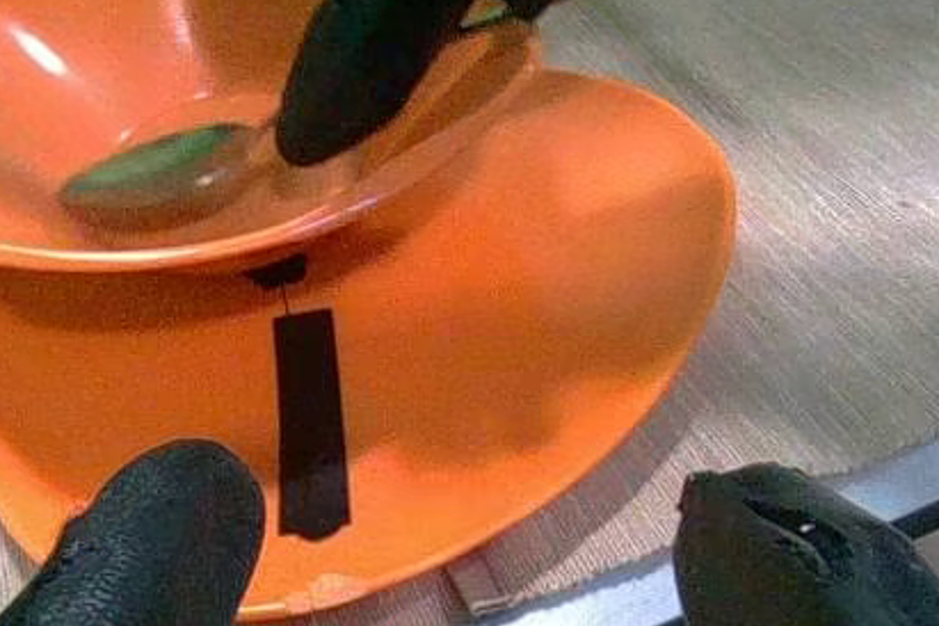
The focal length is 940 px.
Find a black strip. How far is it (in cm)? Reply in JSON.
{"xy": [311, 416], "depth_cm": 24.0}
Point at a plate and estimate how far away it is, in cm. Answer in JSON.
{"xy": [538, 318], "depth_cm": 25.0}
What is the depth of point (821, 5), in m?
0.347
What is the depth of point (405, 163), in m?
0.217
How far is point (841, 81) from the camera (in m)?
0.315
